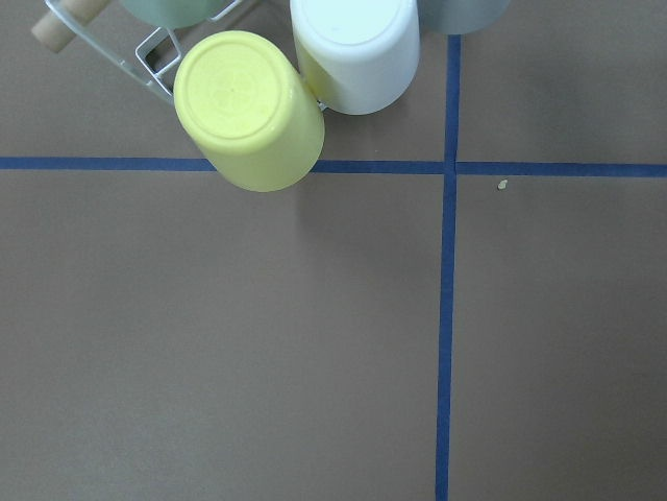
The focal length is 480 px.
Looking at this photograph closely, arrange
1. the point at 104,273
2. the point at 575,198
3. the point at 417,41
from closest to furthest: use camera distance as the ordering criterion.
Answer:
the point at 417,41 < the point at 575,198 < the point at 104,273

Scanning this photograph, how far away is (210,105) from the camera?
22.1cm

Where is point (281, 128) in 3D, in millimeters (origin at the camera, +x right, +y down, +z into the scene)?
(-24, -58, 224)

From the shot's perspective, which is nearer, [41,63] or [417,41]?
[417,41]

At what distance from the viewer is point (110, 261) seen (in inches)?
15.35

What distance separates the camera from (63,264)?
39.3cm

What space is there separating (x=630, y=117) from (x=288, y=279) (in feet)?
0.937

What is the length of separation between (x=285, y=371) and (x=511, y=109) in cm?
26.6

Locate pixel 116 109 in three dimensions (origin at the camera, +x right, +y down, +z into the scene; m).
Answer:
(-0.174, -0.115, 0.387)

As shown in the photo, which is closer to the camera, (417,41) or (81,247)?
(417,41)

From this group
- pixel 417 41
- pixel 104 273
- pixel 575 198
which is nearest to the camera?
pixel 417 41

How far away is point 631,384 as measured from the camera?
0.364 metres

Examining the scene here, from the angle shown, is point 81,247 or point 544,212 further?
point 81,247

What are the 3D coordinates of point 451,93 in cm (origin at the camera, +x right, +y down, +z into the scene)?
(9.0, -12.2, 37.0)

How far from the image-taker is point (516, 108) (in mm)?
367

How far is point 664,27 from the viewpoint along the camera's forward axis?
0.359 meters

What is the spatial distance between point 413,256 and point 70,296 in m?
0.277

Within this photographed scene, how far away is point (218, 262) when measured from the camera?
384mm

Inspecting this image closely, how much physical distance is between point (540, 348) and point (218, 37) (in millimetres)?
308

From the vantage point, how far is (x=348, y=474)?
1.245ft

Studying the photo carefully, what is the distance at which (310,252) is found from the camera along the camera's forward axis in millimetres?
379

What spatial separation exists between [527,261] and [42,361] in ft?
1.296

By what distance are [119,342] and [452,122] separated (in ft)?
1.034
